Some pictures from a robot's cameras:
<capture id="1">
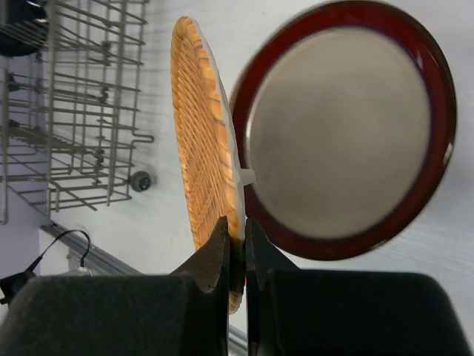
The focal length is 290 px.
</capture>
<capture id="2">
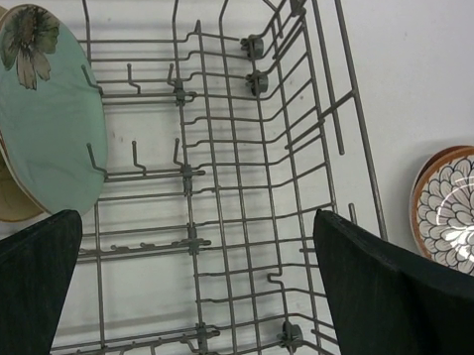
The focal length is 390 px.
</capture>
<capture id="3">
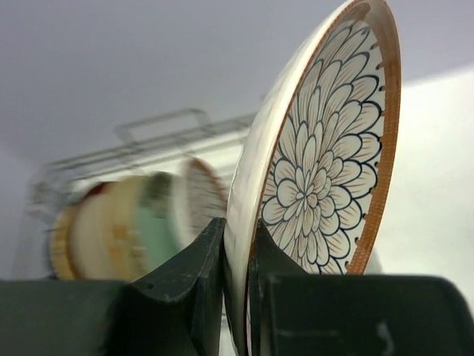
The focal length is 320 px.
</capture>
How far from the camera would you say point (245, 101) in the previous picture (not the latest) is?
20.8 inches
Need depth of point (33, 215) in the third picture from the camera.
23.3 inches
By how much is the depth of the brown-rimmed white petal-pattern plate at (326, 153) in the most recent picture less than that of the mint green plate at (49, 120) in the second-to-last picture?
5.1 inches
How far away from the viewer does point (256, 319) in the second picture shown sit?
18.8 inches
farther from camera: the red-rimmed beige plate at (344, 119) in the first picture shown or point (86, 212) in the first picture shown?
point (86, 212) in the first picture shown
